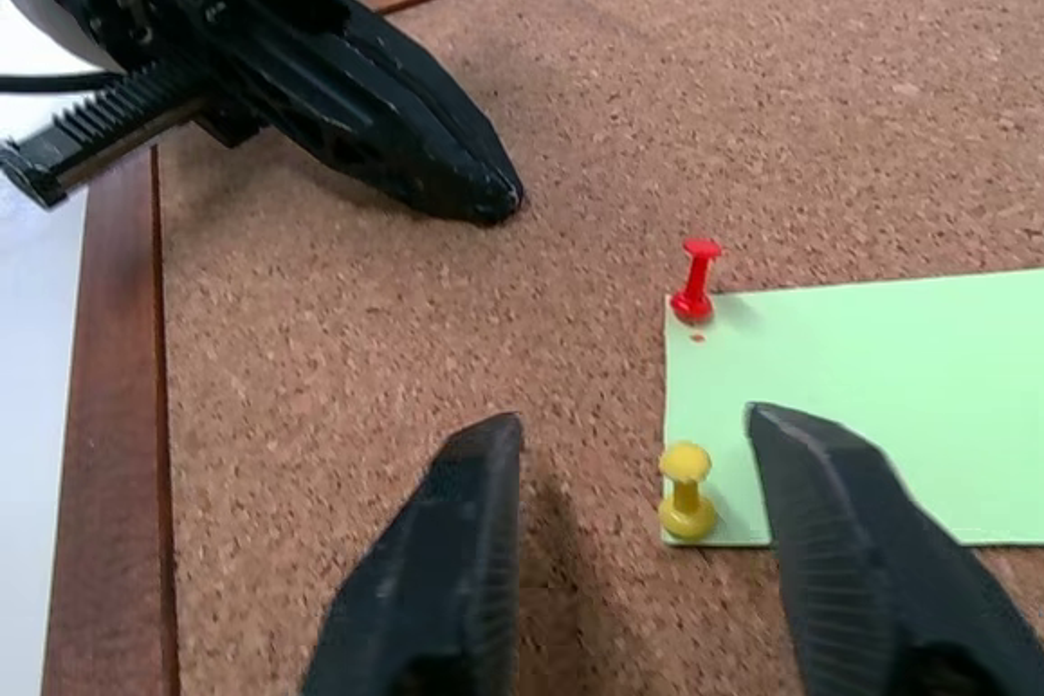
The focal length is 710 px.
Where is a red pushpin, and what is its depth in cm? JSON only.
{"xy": [695, 278], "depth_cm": 12.3}
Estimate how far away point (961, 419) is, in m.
0.107
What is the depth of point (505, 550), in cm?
7.8
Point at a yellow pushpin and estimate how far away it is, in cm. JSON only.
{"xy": [684, 489], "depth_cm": 9.5}
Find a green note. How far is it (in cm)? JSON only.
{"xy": [895, 410], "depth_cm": 11.0}
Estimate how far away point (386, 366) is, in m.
0.131
